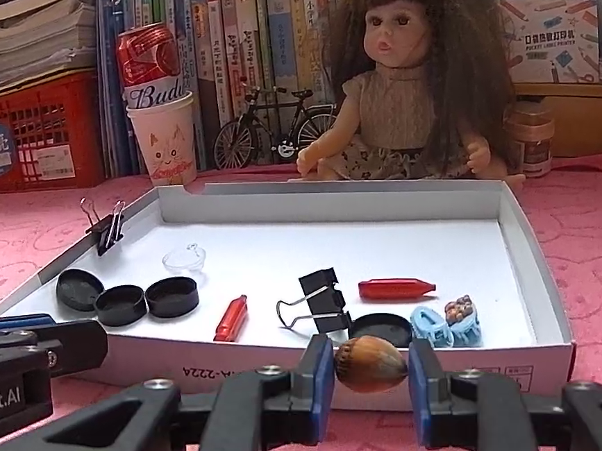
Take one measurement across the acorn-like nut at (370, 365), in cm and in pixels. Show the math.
Actual span ≈ 1.6 cm
Edges: (368, 335), (373, 392)
Span in the image = √((373 - 368)² + (392 - 335)²) = 57 px
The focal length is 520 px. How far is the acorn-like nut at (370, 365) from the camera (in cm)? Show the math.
Depth = focal length · actual span / span in the image = 520 · 1.6 / 57 = 14.6 cm
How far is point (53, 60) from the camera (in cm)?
52.0
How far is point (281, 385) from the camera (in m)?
0.097
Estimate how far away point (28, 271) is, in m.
0.359
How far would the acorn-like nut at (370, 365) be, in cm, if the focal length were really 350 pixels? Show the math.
Depth = focal length · actual span / span in the image = 350 · 1.6 / 57 = 9.8 cm
